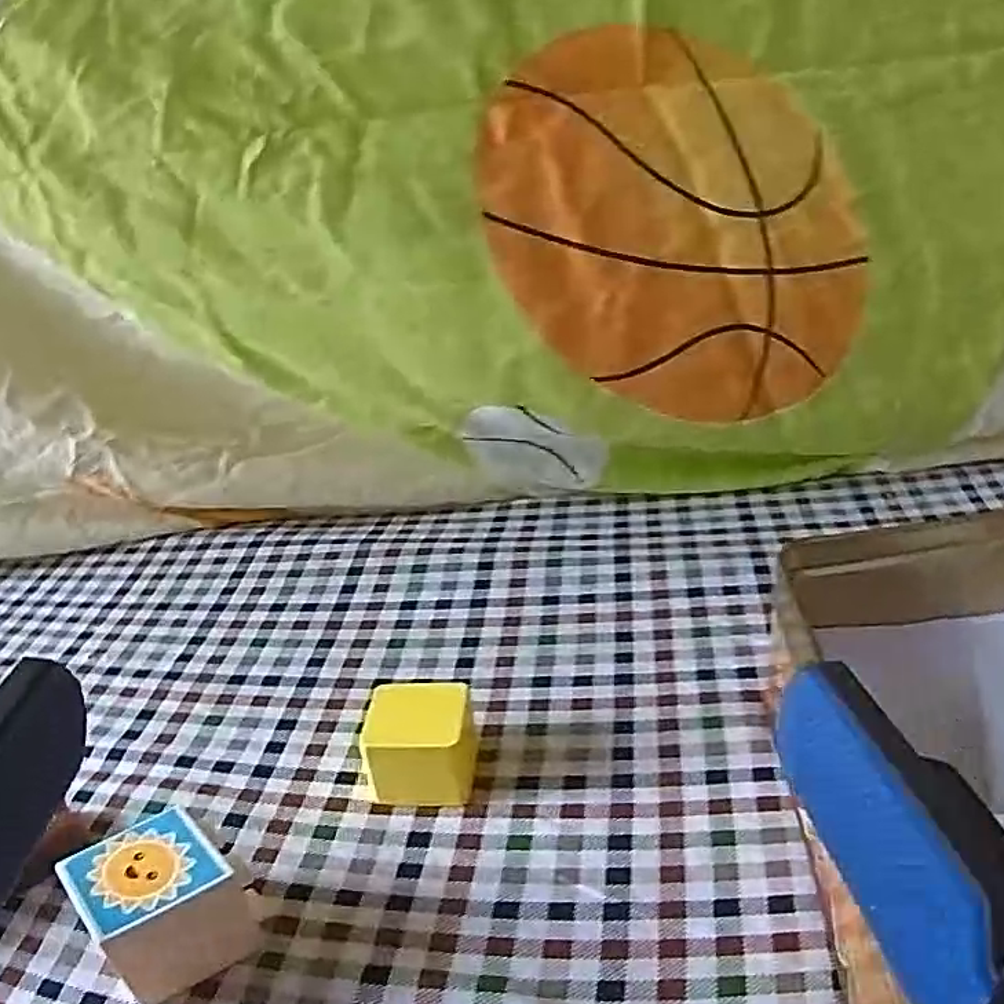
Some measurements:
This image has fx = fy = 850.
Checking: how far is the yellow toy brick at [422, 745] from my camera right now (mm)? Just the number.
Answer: 220
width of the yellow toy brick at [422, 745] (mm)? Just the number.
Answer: 33
